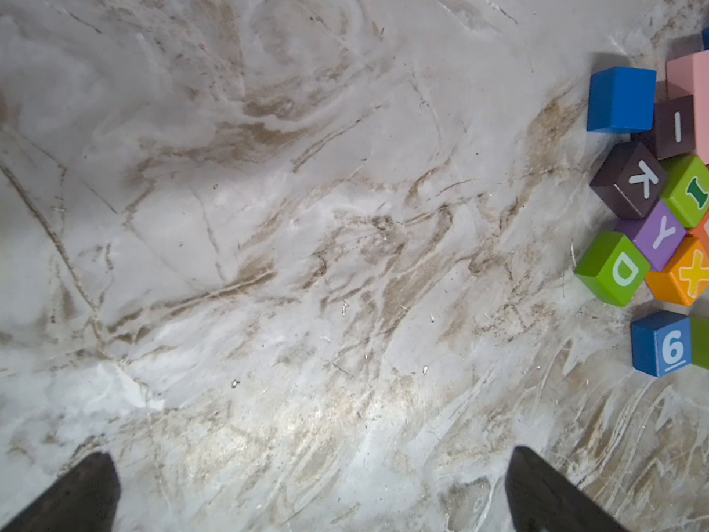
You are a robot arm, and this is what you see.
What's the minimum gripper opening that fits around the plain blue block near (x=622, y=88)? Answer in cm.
3.4 centimeters
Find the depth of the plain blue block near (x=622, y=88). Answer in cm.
20.9 centimeters
